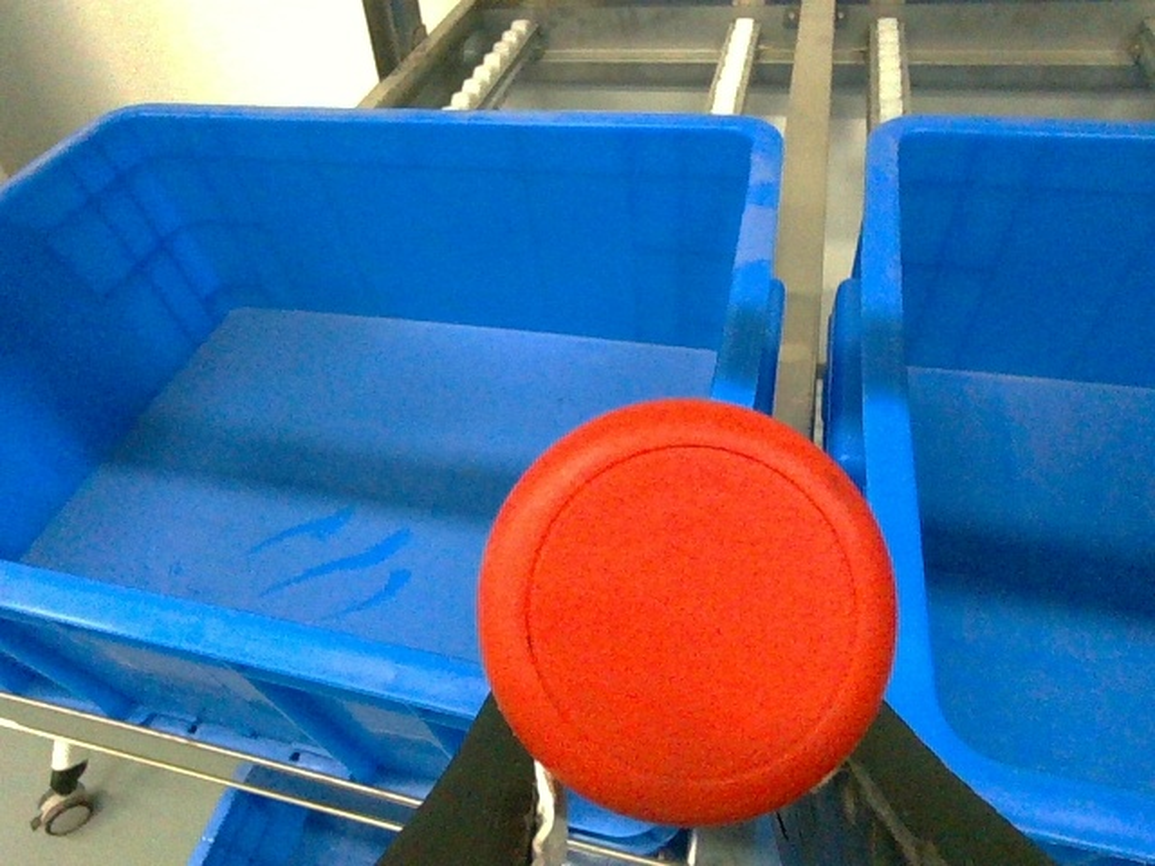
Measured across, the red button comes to 3cm.
